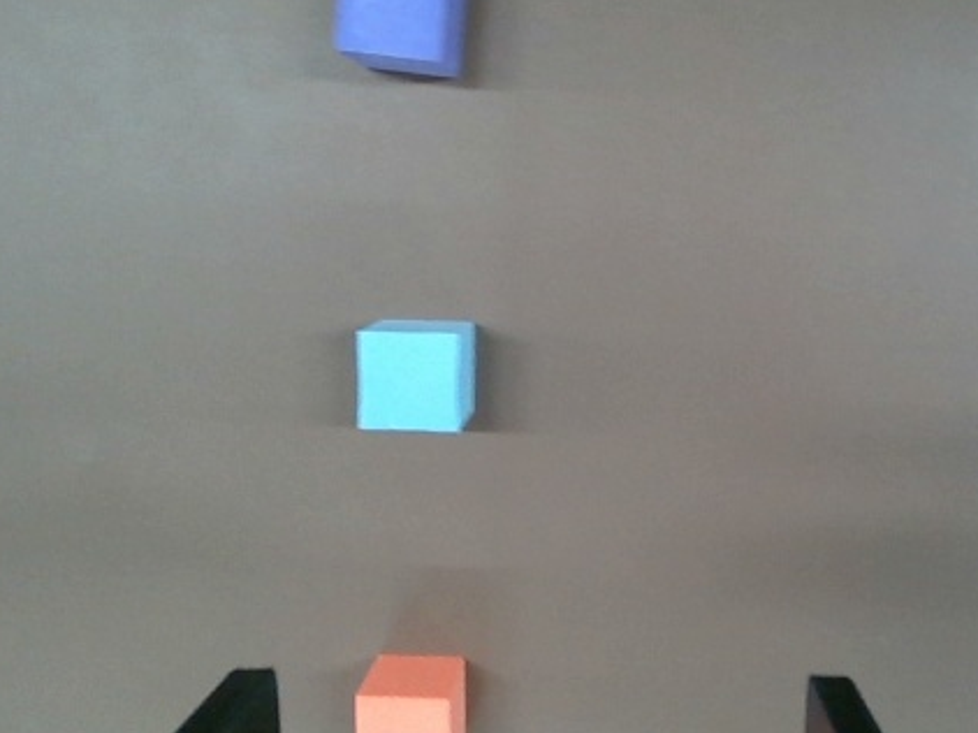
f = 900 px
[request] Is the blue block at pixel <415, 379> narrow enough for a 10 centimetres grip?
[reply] yes
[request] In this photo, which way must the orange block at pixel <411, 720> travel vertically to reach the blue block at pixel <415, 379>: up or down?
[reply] up
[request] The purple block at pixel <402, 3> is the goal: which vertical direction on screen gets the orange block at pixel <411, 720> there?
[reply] up
